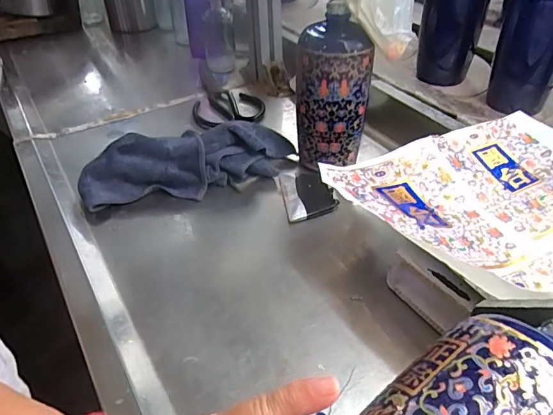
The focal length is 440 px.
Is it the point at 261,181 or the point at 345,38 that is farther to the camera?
the point at 261,181

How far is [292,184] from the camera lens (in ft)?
1.71

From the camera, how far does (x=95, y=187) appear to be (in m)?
0.51

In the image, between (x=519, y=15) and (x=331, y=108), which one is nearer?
(x=331, y=108)

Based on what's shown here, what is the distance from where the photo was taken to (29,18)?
0.91 metres

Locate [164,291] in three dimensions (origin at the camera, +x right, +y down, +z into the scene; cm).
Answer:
(-10.5, 7.8, 41.3)

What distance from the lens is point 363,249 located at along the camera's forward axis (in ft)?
1.52

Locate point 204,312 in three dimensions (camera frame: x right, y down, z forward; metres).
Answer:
(-0.064, 0.094, 0.391)

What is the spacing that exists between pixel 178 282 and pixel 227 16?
1.713 feet

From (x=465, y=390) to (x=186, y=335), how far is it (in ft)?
0.80

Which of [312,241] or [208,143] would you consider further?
[208,143]

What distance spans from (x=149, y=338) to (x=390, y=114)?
0.50 m

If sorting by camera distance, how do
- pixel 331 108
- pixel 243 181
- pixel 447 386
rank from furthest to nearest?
pixel 243 181, pixel 331 108, pixel 447 386

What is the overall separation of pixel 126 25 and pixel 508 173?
0.89m

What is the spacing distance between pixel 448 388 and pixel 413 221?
195 millimetres

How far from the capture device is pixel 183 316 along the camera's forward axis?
1.277 ft

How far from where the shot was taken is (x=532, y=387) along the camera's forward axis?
18.6 centimetres

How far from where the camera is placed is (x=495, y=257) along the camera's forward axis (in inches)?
14.72

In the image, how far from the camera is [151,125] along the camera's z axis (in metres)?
0.69

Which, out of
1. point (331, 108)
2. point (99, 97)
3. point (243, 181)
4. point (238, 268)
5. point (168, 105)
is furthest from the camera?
point (99, 97)

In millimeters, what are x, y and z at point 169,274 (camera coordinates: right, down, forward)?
(-104, 65, 428)

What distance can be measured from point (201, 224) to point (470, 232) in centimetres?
27.2

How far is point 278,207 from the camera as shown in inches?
19.50
